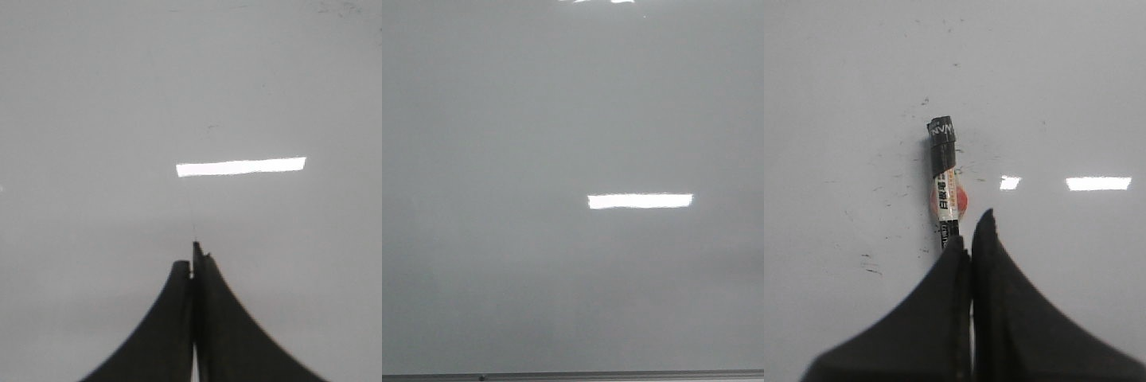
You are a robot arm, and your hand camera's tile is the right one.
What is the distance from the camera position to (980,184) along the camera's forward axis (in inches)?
13.05

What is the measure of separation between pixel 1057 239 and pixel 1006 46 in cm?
17.2

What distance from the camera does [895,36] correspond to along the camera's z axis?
0.339 metres

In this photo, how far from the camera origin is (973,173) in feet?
1.089

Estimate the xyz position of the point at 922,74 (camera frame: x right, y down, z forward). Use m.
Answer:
(-0.028, -0.101, 0.337)

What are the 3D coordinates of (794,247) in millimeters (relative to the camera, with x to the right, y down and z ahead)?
(-133, 46, 336)

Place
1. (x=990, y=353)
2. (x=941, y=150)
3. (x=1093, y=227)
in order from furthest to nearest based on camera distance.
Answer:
1. (x=1093, y=227)
2. (x=941, y=150)
3. (x=990, y=353)

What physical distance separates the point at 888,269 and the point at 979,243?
0.780 ft

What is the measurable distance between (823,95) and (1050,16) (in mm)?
209

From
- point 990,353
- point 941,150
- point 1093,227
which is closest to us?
point 990,353

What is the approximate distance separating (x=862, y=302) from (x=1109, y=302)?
20.5 centimetres

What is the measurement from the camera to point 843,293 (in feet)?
1.101

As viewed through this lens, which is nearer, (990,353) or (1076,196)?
(990,353)

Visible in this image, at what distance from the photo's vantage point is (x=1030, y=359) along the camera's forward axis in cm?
5.7

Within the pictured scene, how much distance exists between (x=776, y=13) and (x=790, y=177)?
14.4 cm

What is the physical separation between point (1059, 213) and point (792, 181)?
0.745 feet

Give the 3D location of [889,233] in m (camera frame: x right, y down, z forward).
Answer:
(-0.055, 0.036, 0.333)

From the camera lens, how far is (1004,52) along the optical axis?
33.4cm

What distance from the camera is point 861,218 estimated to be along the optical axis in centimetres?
33.4

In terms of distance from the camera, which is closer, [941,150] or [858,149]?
[941,150]

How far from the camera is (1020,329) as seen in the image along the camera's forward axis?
2.62 inches

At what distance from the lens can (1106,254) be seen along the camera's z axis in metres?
0.324
